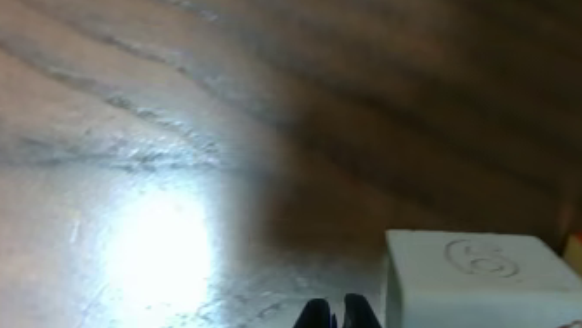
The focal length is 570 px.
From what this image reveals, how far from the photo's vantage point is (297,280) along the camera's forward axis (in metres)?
0.118

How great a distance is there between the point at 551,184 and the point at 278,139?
55mm

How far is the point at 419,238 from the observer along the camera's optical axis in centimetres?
10.9

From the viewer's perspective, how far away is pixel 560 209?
11.1 cm

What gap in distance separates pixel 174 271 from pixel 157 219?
1.2 centimetres

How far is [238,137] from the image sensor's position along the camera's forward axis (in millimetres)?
113

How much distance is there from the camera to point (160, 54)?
0.111m

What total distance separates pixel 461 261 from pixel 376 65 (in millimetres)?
40

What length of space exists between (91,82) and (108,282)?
4.2 centimetres

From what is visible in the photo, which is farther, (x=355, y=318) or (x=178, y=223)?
(x=178, y=223)

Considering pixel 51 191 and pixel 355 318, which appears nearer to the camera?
pixel 355 318

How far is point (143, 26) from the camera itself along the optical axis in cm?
11.0

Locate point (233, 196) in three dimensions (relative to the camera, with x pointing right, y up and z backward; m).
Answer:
(-0.011, -0.007, -0.116)

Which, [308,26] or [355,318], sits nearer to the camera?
[355,318]

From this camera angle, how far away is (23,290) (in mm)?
123

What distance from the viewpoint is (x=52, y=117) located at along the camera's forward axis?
115 mm

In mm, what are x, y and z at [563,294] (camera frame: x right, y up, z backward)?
(43, -20, -87)

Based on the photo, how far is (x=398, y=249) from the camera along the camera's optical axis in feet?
0.343

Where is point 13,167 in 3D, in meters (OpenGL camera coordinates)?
(-0.056, -0.001, -0.118)
